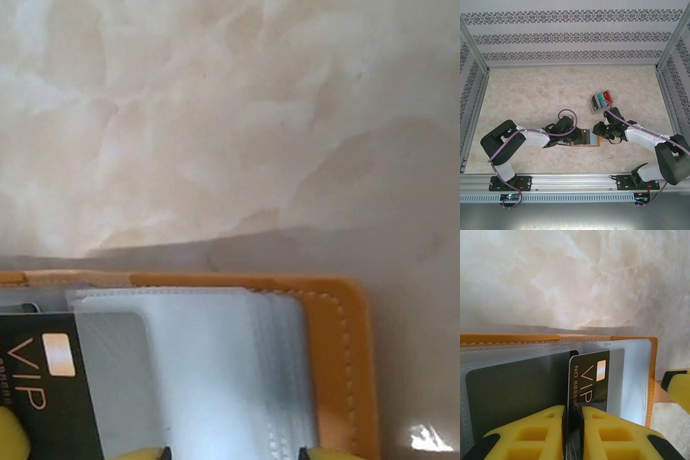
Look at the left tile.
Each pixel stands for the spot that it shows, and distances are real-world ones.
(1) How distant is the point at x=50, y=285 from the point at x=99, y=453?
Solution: 4.8 cm
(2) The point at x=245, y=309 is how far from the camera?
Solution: 10.8 cm
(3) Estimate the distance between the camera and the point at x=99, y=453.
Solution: 13.1 cm
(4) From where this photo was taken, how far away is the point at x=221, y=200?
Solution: 12.0 cm
